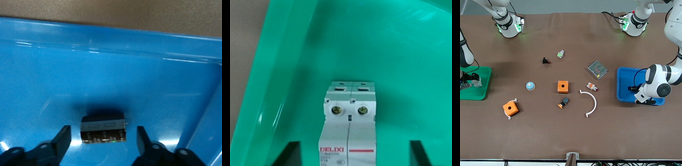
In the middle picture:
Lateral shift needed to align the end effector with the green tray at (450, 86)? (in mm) right by 78
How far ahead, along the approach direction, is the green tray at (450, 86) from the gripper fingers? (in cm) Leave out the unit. 4.1
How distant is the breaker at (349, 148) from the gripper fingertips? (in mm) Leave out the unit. 22
